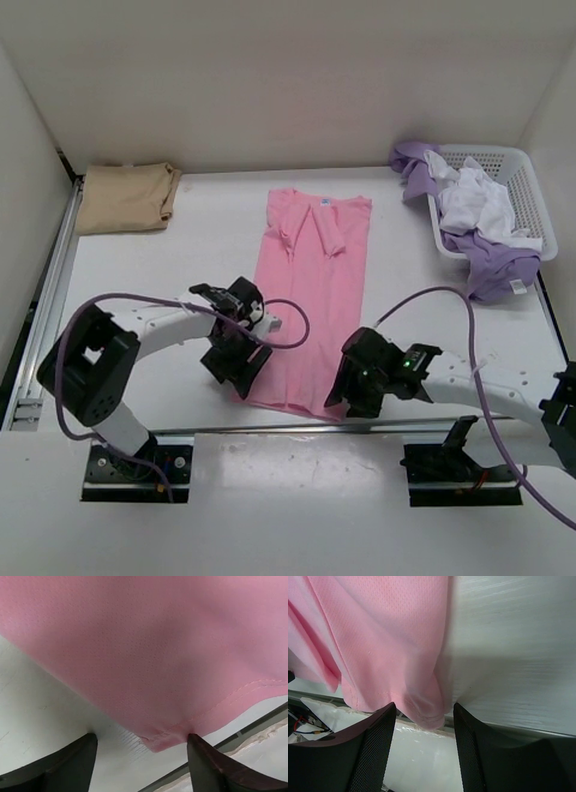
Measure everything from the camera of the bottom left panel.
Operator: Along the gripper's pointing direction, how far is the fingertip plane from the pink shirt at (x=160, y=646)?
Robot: 0.7 cm
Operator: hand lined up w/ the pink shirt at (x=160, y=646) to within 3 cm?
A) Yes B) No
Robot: B) No
